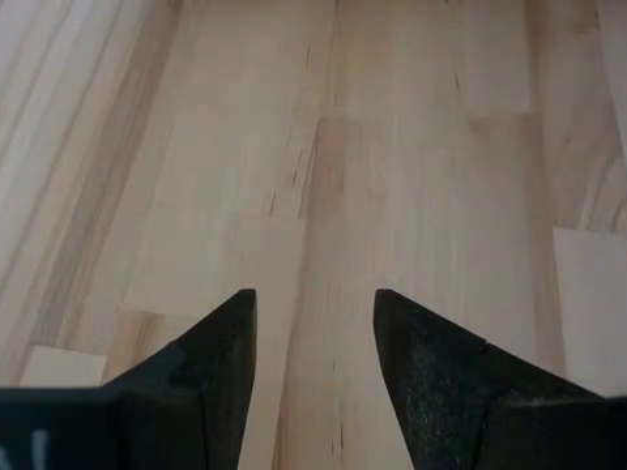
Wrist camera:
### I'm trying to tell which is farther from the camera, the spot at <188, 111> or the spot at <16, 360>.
The spot at <188, 111> is farther.

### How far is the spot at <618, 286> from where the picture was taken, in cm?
Roughly 23.7 cm.

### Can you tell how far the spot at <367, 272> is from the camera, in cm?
Close to 23.5 cm.

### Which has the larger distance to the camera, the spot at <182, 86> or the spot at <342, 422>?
The spot at <182, 86> is further away.

